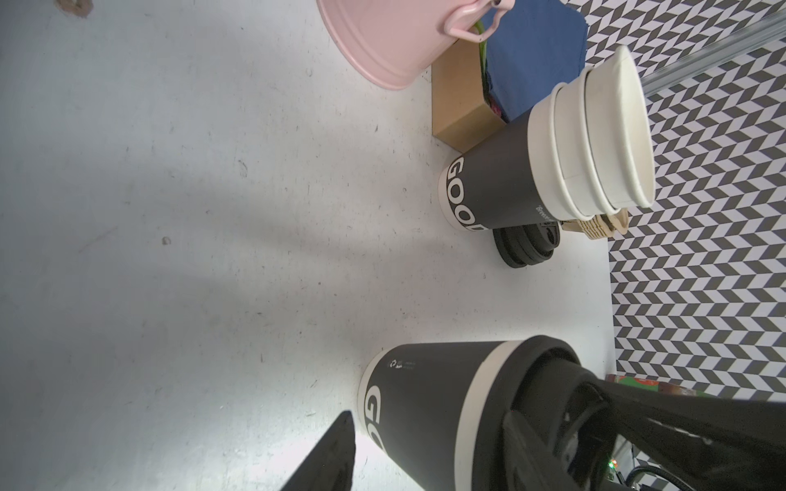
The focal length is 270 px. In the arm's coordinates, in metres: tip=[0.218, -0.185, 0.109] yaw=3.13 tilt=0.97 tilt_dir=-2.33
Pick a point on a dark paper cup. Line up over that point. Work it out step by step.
Dark paper cup: pixel (425, 404)
Spot straight below the gripper: (417, 420)
Error right in the picture ≈ 0.026 m
Error up in the picture ≈ -0.004 m
Picture right, in the arm's axes = (cos(yaw), sin(yaw)) = (cos(3.13), sin(3.13)) = (-1.000, 0.012)
Picture up, in the arm's axes = (-sin(yaw), cos(yaw)) = (-0.012, -1.000)
Move = error right × picture right + error up × picture up = 0.026 × (-1.000, 0.012) + (-0.004) × (-0.012, -1.000) = (-0.026, 0.004) m
Target = tip + move = (0.218, -0.185) + (-0.026, 0.004) = (0.192, -0.181) m
Length of the move = √((-0.026)² + 0.004²) = 0.026 m
Already lined up (within 0.02 m)? 0.026 ≥ 0.02, so no
